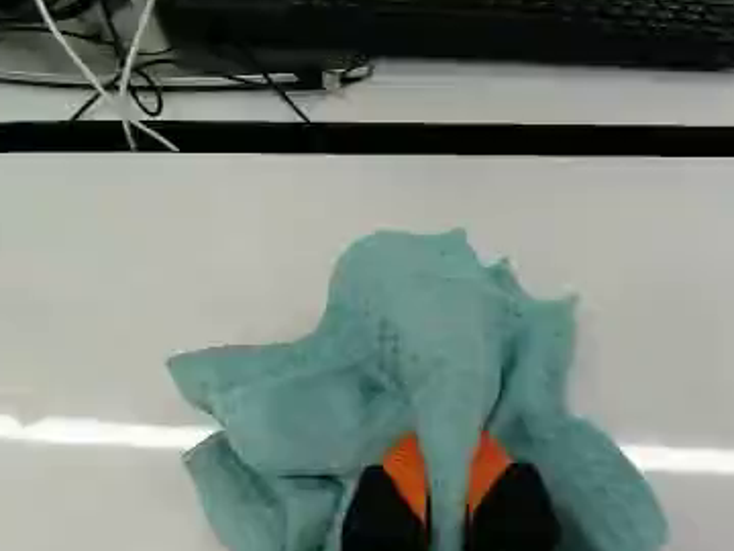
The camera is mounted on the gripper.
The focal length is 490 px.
Question: Pixel 655,233 — depth? A rough figure will do. Answer in a sentence.
Answer: The camera sees pixel 655,233 at a depth of 28 cm.

Question: Judging by depth only, is the keyboard at 465,13 nearer to the viewer than pixel 202,211? Write 1 for yes and 0 for no.
Answer: 0

Question: Depth to pixel 329,7, please. A rough figure will do. Answer in a sentence.
Answer: Looking through the camera, pixel 329,7 is about 40 cm away.

Question: What's the distance from my viewpoint to pixel 376,88? A rough figure will do. Answer in a sentence.
Answer: Pixel 376,88 has a depth from the camera of 39 cm.

